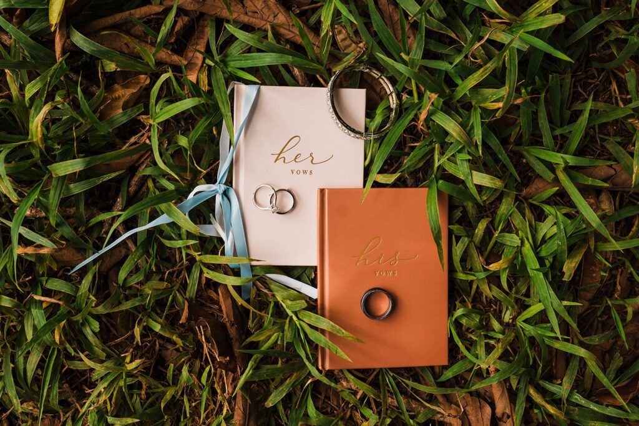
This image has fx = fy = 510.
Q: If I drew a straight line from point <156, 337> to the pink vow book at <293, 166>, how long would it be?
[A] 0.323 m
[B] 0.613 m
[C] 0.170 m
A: C
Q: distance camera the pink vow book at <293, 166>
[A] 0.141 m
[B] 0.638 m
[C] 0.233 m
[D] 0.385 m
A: D
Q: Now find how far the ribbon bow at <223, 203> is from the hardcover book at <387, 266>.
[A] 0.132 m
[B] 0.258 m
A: A
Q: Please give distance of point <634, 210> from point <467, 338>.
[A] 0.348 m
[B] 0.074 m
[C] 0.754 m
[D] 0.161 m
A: D
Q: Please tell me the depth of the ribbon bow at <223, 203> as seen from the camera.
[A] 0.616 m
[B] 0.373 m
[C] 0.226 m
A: B
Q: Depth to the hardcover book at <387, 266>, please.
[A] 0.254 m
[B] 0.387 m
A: B
